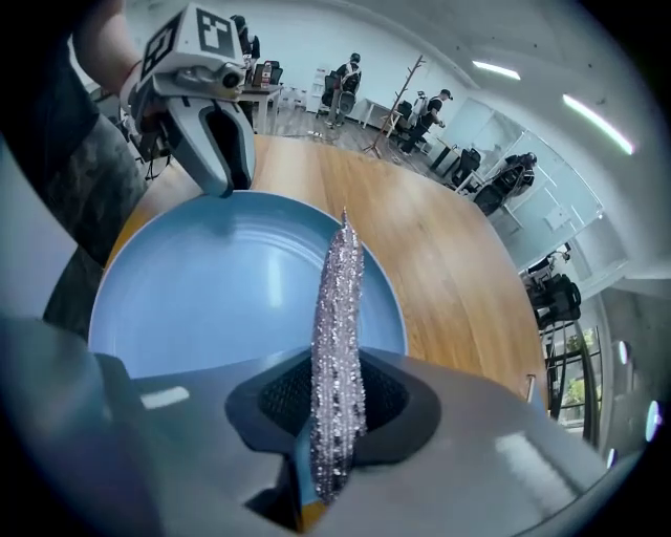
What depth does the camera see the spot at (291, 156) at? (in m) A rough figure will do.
0.25 m
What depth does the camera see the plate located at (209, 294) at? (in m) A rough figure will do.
0.11 m
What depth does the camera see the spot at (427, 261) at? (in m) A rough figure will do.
0.21 m
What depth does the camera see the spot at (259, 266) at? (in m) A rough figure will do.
0.13 m
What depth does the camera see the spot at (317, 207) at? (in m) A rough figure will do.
0.20 m
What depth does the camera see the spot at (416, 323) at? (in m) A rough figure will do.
0.16 m
